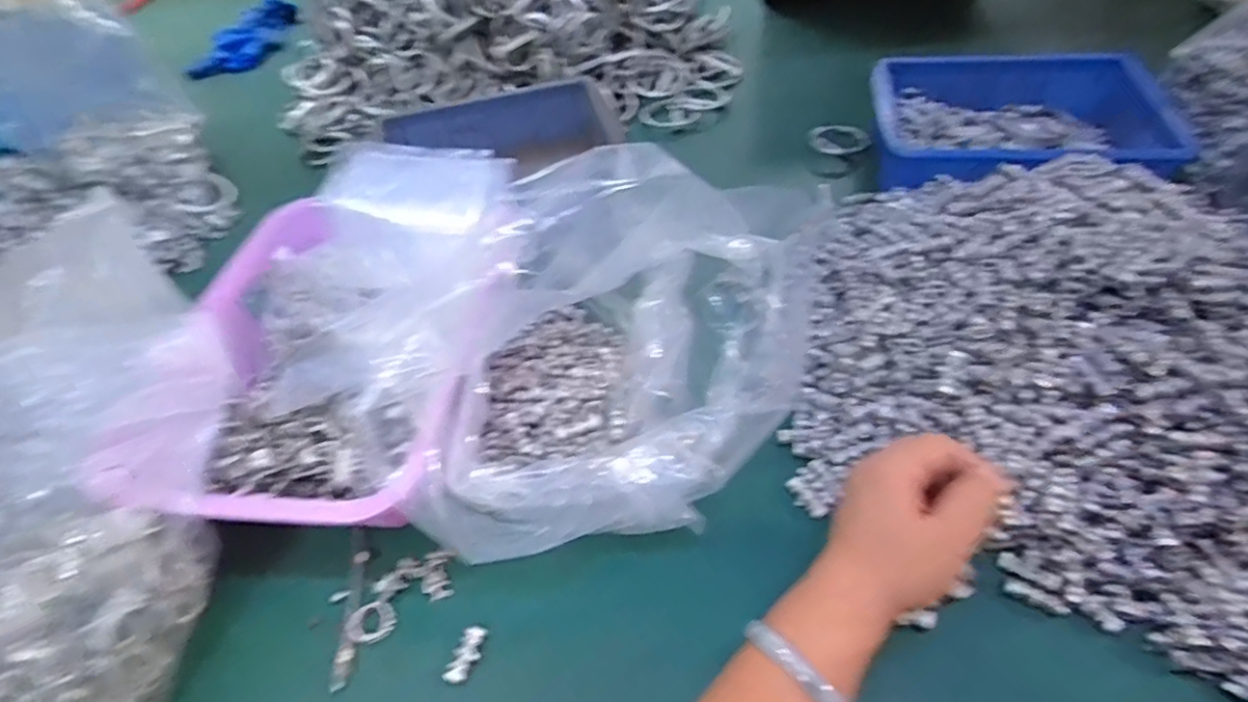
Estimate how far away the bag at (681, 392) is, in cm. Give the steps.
Endpoints: (653, 144), (522, 557)
Physical size ≈ 30.2 cm
Size in pixels = √((653 - 522)² + (557 - 144)²) = 433 px
Focal length ≈ 640 px
Distance from the camera = focal length · physical size / size in pixels = 640 · 30.2 / 433 = 44.6 cm
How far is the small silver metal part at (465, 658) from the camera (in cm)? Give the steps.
Endpoints: (481, 626), (452, 684)
Physical size ≈ 3.9 cm
Size in pixels = √((481 - 452)² + (684 - 626)²) = 65 px
Distance from the camera = focal length · physical size / size in pixels = 640 · 3.9 / 65 = 38.4 cm
